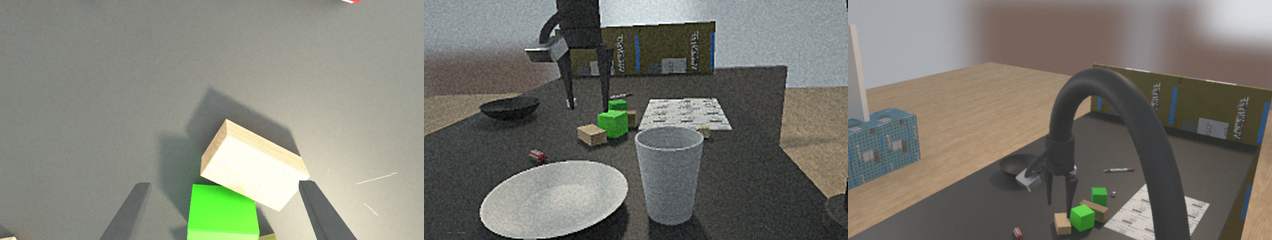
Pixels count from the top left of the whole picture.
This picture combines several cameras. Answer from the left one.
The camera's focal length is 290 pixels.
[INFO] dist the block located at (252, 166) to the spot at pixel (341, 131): 7.1 cm
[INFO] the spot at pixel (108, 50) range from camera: 18.5 cm
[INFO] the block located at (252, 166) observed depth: 19.2 cm
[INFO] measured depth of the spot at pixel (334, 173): 22.3 cm
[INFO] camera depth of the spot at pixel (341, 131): 20.7 cm
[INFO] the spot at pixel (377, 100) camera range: 19.7 cm
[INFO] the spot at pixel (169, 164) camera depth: 22.2 cm
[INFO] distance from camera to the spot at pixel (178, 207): 24.1 cm
